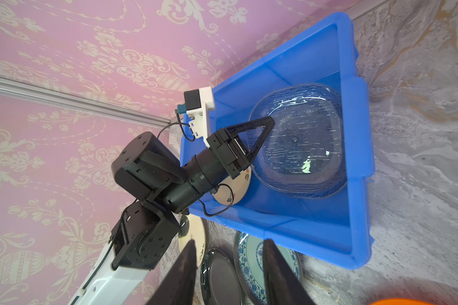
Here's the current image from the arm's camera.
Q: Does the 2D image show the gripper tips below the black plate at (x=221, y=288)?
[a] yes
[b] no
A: b
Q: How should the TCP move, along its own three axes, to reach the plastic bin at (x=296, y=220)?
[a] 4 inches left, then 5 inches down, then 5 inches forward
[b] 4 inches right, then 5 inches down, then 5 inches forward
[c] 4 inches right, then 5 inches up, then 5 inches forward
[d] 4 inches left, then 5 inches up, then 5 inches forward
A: b
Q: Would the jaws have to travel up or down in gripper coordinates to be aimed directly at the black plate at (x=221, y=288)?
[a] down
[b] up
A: a
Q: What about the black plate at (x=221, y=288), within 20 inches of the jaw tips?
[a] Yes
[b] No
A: a
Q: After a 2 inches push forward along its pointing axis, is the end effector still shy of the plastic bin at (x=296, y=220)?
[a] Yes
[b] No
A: a
